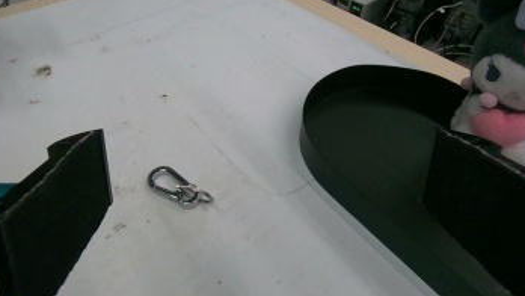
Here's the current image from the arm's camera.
Operator: Which one, the plush doll at (x=501, y=115) or the silver carabiner at (x=187, y=195), is not the leftmost of the two? Format: JSON
Robot: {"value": "the plush doll"}
Operator: If the silver carabiner at (x=187, y=195) were pushed directly away from the plush doll at (x=501, y=115), would it move to the left or right in the image? Format: JSON
Robot: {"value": "left"}
Operator: If a loop walks image rows from top to bottom, which of the silver carabiner at (x=187, y=195) or the plush doll at (x=501, y=115) does it hit last? Format: JSON
Robot: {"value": "the silver carabiner"}
